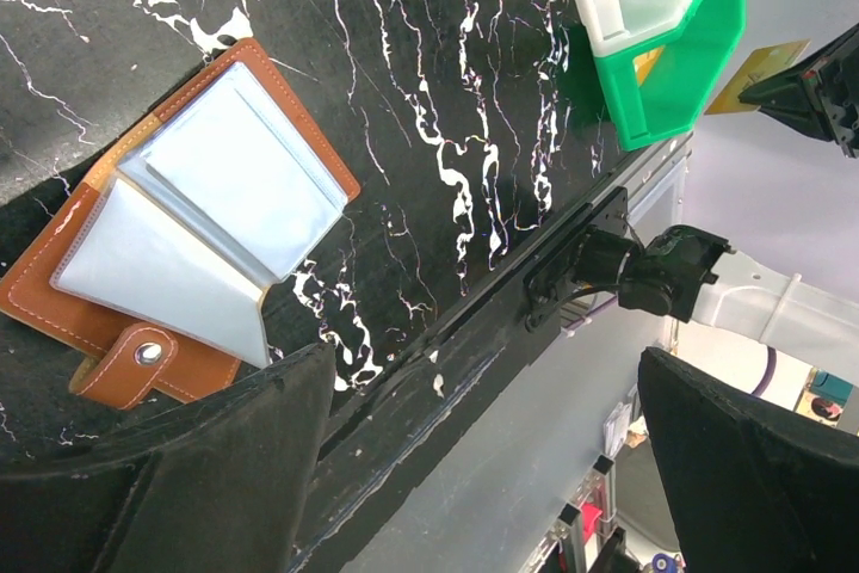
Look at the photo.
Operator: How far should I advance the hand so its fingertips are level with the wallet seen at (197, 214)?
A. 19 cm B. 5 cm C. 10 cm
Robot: C.
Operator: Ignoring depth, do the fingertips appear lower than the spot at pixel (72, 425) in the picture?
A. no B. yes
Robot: A.
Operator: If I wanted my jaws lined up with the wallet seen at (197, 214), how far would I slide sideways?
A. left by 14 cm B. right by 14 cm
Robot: A.
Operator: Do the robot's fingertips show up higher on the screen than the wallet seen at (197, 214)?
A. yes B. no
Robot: B.
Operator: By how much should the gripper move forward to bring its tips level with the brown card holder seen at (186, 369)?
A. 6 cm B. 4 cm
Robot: B.
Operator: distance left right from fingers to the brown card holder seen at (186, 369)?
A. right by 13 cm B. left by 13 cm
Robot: B.
